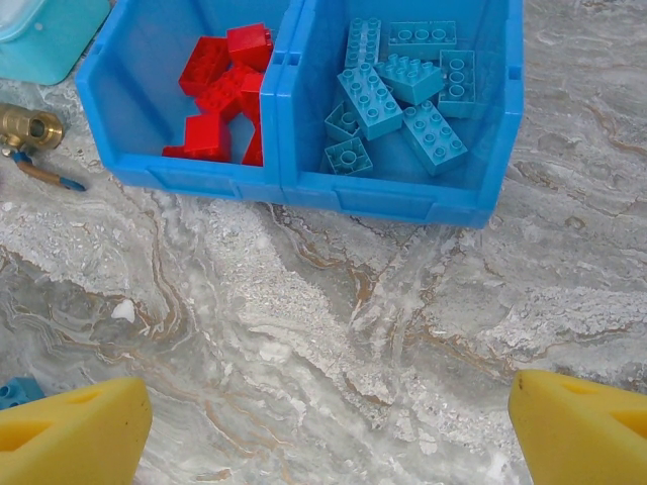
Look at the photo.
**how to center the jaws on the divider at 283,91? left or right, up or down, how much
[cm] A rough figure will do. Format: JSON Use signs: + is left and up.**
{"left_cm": 3, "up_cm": 5}

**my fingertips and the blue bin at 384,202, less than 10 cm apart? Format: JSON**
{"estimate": false}

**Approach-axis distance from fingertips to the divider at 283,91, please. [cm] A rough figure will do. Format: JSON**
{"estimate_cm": 20}

